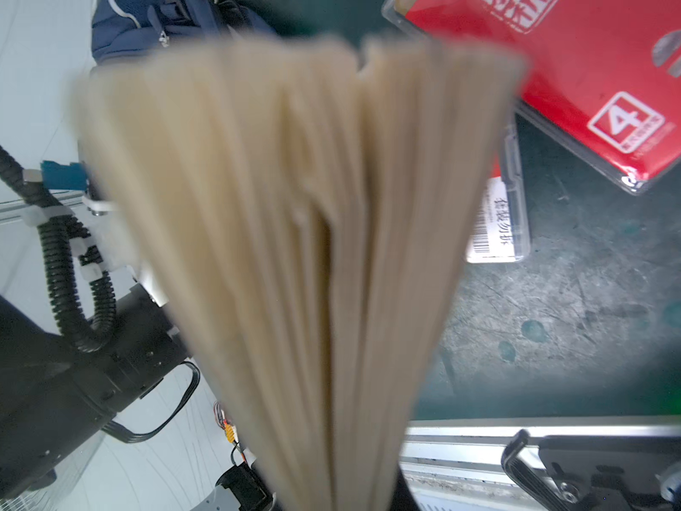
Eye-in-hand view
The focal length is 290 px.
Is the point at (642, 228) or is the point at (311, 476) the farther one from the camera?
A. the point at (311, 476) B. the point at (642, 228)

B

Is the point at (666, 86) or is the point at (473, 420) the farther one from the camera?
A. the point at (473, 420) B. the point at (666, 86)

A

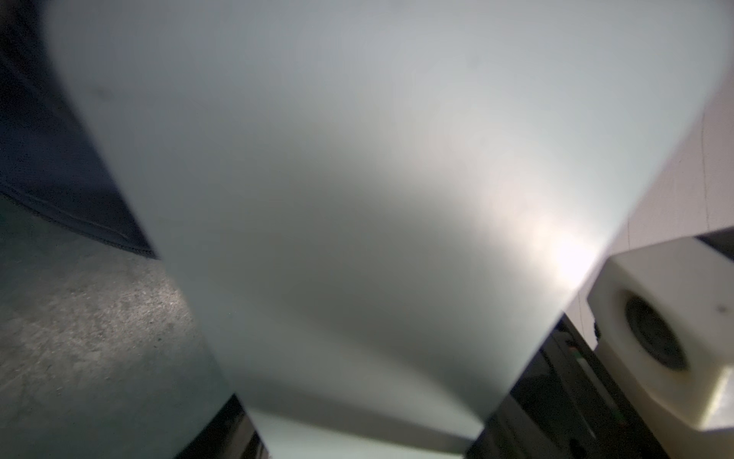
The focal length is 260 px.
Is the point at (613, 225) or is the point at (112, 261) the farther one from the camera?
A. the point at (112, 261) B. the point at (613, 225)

A

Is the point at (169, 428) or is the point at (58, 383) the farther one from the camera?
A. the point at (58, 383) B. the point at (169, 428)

B

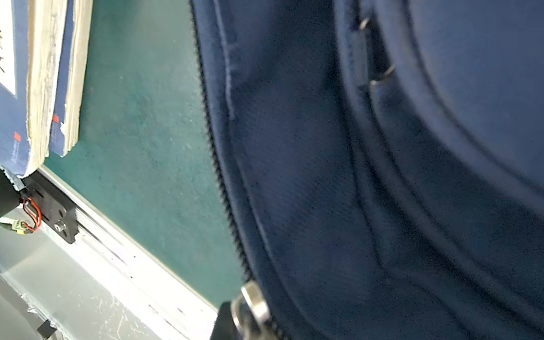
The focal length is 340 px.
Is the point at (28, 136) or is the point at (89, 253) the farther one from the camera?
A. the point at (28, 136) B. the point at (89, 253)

B

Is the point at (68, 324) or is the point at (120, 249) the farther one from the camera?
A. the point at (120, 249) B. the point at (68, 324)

B

